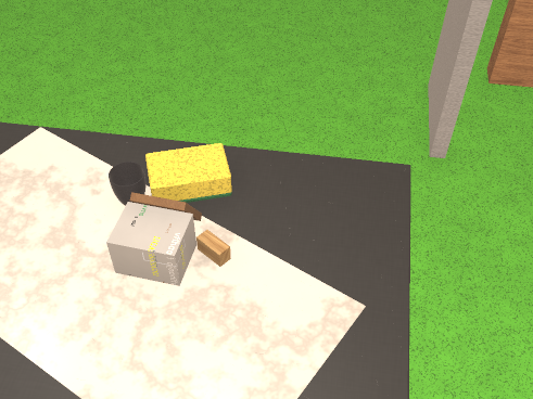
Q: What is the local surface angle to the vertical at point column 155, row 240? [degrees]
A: ~90 degrees.
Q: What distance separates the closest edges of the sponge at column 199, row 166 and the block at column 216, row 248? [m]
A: ~0.079 m.
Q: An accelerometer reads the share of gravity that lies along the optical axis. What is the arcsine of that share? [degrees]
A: ~46 degrees.
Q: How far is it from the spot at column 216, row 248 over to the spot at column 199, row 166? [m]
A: ~0.146 m.
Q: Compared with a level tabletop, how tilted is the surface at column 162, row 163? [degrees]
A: ~0 degrees.
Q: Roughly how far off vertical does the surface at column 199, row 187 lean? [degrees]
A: ~1 degree.
